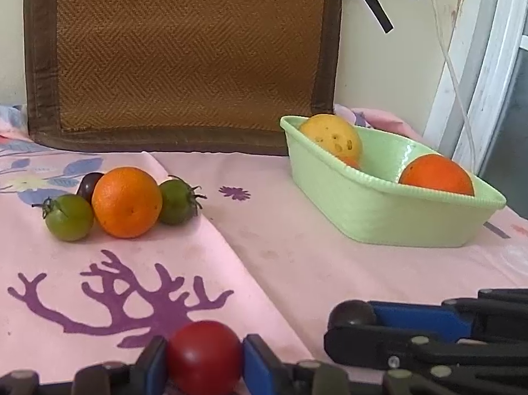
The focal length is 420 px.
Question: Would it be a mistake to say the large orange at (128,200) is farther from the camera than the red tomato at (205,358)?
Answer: no

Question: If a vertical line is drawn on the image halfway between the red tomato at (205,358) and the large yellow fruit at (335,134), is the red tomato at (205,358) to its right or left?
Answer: left

